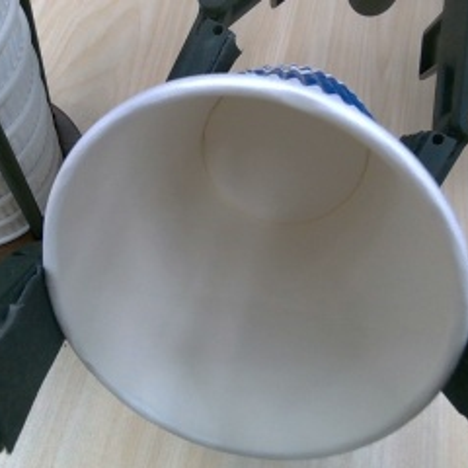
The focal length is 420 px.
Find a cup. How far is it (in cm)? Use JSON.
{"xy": [260, 277], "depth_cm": 13.2}
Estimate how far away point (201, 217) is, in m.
0.142
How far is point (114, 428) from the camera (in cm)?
17.4
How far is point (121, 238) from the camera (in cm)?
10.2
